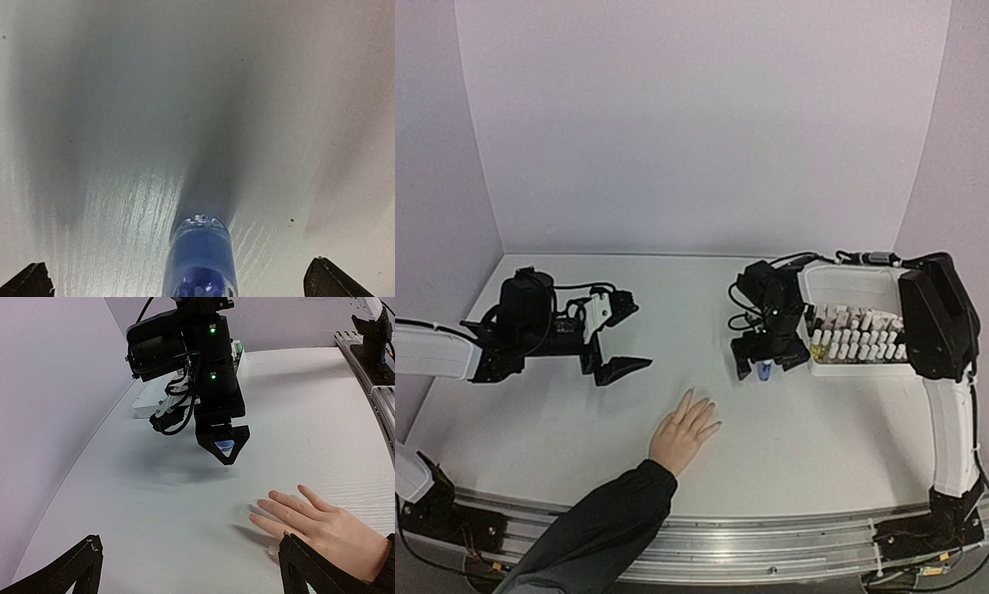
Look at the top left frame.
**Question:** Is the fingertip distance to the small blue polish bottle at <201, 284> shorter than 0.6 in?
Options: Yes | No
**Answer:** No

